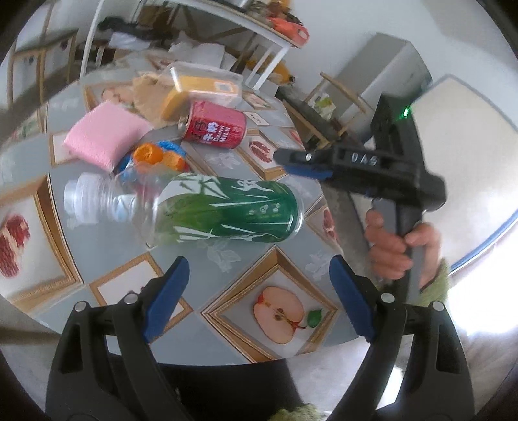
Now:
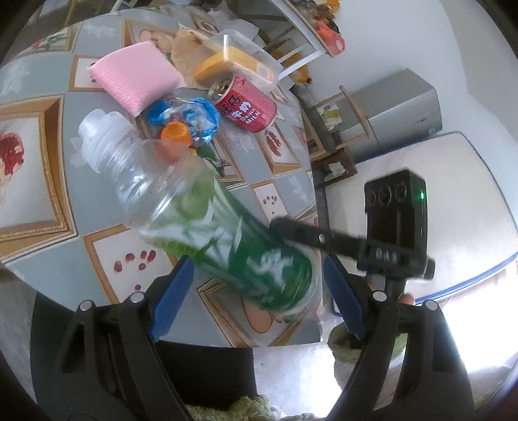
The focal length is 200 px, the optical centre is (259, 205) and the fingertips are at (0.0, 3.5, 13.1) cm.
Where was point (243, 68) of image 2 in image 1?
[200, 92]
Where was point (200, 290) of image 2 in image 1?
[205, 312]
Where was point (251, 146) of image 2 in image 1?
[235, 162]
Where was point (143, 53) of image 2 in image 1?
[104, 113]
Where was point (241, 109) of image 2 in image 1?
[210, 131]
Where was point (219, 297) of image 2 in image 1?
[226, 316]
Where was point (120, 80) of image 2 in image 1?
[90, 145]
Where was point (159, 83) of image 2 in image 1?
[124, 135]
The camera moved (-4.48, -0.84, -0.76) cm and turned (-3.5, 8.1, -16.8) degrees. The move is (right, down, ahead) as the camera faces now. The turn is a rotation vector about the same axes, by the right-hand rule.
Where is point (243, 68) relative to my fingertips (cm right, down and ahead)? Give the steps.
Same point in image 1: (200, 92)
Lens distortion: large, but it has little effect on this depth
With the camera's turn undone = (200, 92) rotated by (3.5, -8.1, 16.8) degrees = (206, 52)
Shift in x = 206 - 243 = -37 px
Pixels from centre = 206 - 259 = -53 px
Depth = (focal length * move right - pixels from centre * move ahead) / shift = (200 * (-4.48) - (-53) * (-0.76)) / (-37) = (-896 - 40.28) / (-37) = -936.28 / (-37) = 25.3 cm
Right of the camera ~ -2.6 cm
Down from the camera ~ -21.1 cm
Offset = (right, down, depth) - fingertips = (-2.6, -21.1, 25.3) - (0.0, 3.5, 13.1) = (-2.6, -24.6, 12.2) cm
Is that point where the fingertips would close? no
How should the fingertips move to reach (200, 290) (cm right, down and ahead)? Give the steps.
Same point in image 1: (205, 312)
Lens distortion: too large to triangulate
Estimated depth ~ 16.3 cm
Right of the camera ~ -5.4 cm
Down from the camera ~ 7.6 cm
Offset = (right, down, depth) - fingertips = (-5.4, 7.6, 16.3) - (0.0, 3.5, 13.1) = (-5.4, 4.1, 3.2) cm
Is that point where the fingertips would close? no
